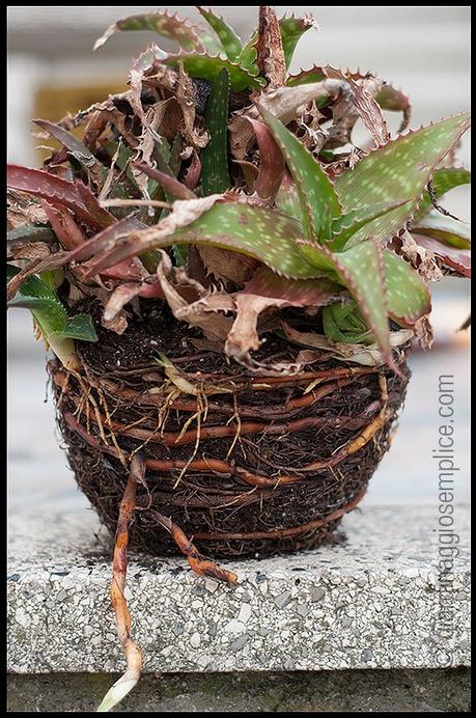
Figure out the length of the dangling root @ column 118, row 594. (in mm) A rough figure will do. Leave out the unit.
126
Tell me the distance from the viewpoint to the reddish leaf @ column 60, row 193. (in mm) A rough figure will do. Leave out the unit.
650
